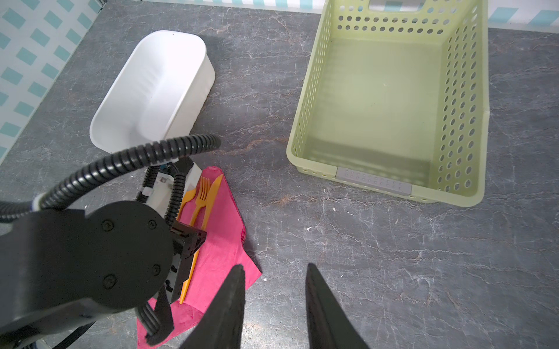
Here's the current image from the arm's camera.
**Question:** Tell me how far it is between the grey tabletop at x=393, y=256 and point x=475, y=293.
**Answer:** About 9.4 centimeters.

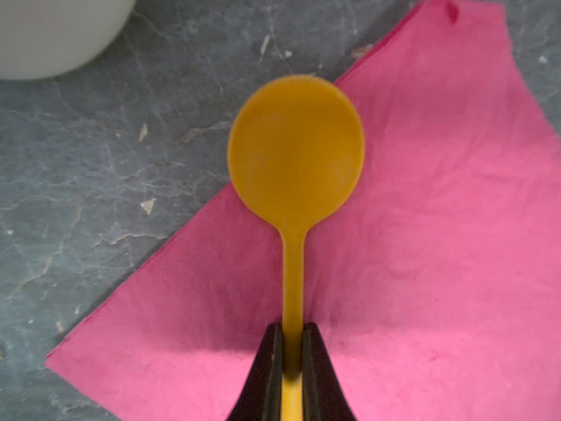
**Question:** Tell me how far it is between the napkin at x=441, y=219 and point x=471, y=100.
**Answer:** About 3.8 centimeters.

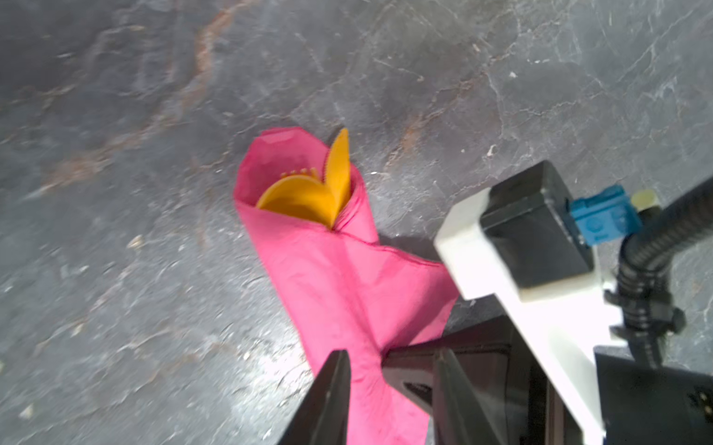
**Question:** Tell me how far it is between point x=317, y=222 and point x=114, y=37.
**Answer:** About 12.2 centimeters.

